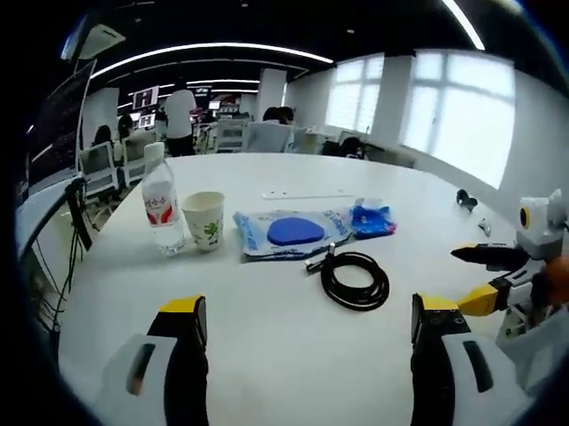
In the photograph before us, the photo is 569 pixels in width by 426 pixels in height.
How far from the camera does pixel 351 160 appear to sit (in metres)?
1.170

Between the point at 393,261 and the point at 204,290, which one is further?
the point at 393,261

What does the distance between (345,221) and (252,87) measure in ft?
21.400

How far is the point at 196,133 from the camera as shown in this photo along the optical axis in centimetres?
286.7

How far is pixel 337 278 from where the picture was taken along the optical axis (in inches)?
10.92

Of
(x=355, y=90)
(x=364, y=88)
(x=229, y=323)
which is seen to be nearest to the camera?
(x=229, y=323)

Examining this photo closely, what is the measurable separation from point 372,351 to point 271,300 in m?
0.144

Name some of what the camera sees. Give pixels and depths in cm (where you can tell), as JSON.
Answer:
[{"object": "coiled black cable", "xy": [355, 280]}, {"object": "white worktop", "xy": [267, 328], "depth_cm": 18.9}]

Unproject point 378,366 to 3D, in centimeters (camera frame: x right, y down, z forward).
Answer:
(8.7, 16.9, 15.4)

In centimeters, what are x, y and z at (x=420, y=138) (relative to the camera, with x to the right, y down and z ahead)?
(170.7, -116.2, 217.3)

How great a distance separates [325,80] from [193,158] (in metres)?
4.752

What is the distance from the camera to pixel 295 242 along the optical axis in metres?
0.328

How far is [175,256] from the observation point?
255mm

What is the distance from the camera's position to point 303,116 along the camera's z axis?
200.24 inches

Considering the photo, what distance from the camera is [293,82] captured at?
17.958 feet

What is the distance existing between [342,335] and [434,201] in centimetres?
80.9

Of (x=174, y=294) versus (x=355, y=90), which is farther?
(x=355, y=90)

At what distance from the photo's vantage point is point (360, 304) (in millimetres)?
234
